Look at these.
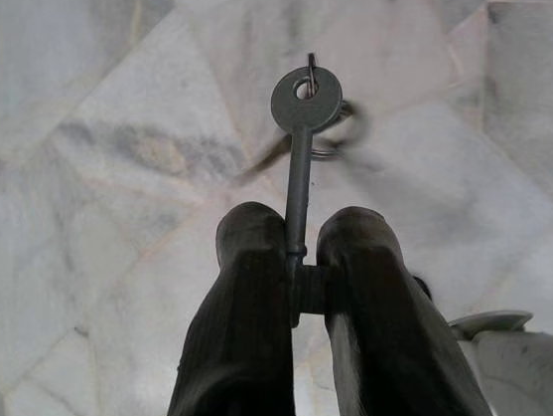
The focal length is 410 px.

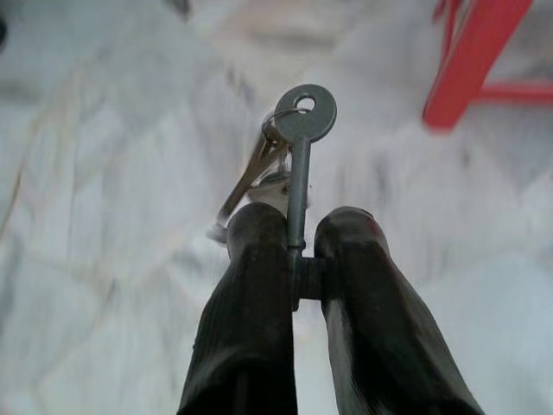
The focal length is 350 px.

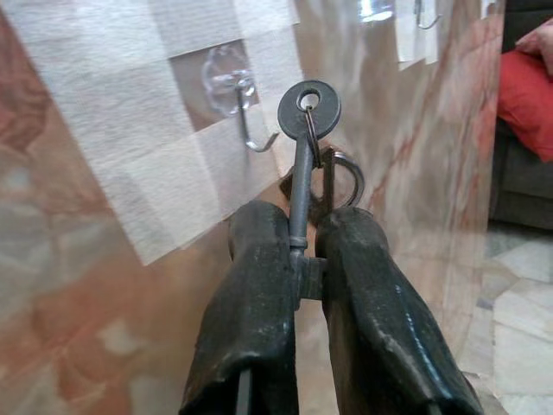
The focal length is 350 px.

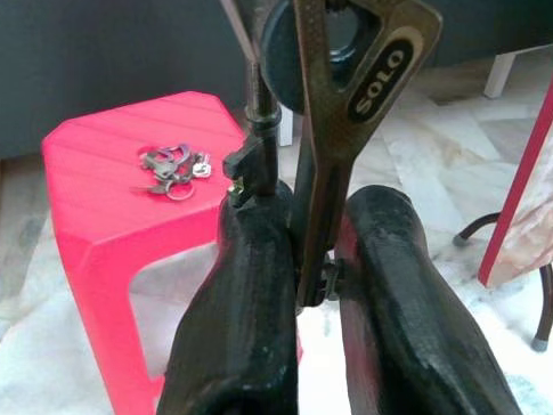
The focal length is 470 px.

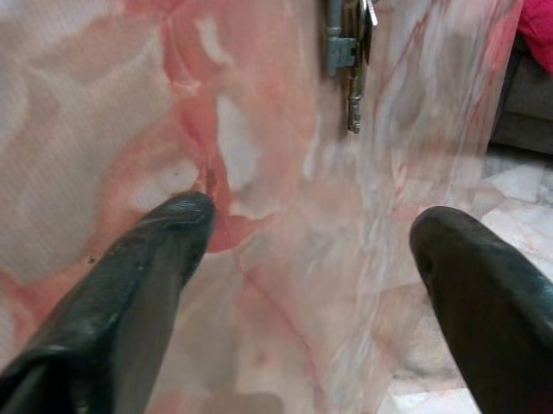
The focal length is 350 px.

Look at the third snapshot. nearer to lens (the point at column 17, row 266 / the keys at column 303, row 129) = the point at column 17, row 266
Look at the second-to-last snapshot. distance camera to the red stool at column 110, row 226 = 53.9 cm
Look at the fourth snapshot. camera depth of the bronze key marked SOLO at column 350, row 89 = 6.4 cm
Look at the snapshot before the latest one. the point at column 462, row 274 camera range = 104.0 cm
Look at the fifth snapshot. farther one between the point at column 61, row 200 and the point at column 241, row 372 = the point at column 241, row 372
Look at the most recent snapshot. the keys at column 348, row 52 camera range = 14.8 cm
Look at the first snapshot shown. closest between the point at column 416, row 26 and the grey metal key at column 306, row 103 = the grey metal key at column 306, row 103
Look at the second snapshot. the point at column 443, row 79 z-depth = 65.1 cm
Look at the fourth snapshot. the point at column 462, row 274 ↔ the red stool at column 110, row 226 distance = 80.2 cm
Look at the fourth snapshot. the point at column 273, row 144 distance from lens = 8.7 cm
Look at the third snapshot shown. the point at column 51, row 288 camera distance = 8.4 cm
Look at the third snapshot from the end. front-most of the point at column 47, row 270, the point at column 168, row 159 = the point at column 47, row 270
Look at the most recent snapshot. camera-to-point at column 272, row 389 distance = 19.6 cm
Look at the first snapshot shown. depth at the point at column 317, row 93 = 10.0 cm
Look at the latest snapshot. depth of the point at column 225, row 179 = 11.9 cm
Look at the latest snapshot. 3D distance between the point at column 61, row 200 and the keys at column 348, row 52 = 12.3 cm
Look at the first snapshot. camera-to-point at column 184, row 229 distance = 71.8 cm
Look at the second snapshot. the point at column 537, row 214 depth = 65.7 cm
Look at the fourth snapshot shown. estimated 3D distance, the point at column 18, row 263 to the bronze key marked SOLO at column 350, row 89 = 115.9 cm
